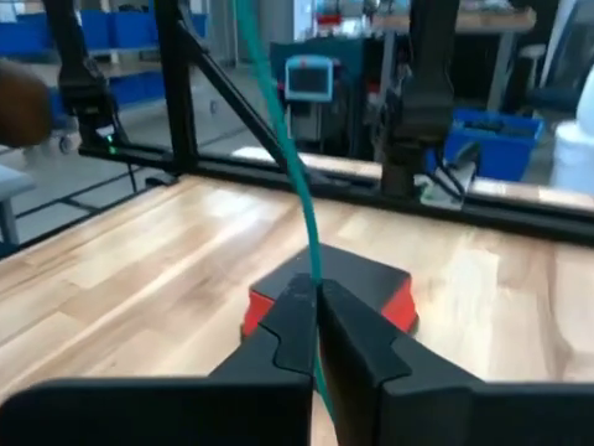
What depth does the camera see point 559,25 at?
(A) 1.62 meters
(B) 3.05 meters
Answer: B
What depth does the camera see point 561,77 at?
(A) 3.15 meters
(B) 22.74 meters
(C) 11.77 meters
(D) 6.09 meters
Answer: A
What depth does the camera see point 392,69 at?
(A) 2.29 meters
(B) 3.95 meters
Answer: A
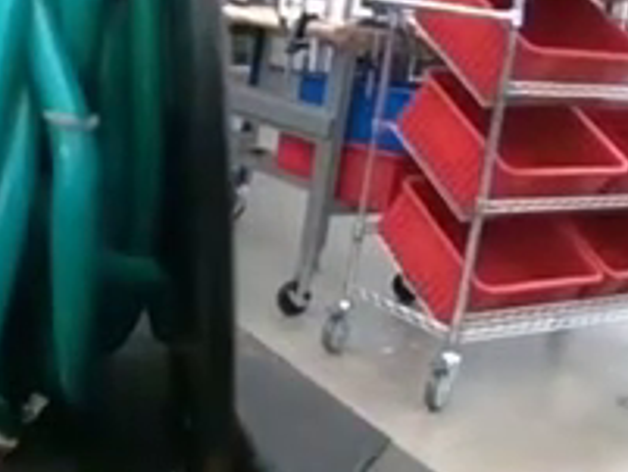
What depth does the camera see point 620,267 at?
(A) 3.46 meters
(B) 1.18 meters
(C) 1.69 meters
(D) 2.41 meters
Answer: A
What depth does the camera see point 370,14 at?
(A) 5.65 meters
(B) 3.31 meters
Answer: B
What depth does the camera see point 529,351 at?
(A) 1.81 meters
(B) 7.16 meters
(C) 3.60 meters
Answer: C
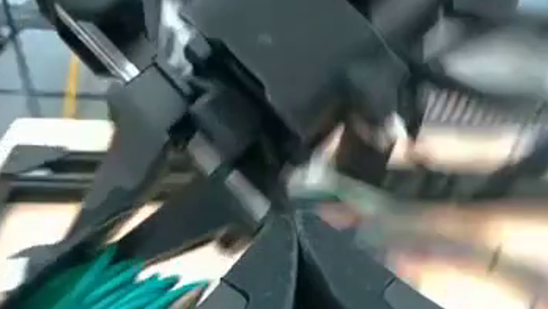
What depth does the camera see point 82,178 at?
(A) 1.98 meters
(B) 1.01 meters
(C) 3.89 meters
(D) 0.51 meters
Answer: D
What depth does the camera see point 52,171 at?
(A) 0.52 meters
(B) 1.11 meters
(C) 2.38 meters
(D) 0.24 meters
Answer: A
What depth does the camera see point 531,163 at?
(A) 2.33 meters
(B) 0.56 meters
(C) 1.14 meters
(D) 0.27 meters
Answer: B
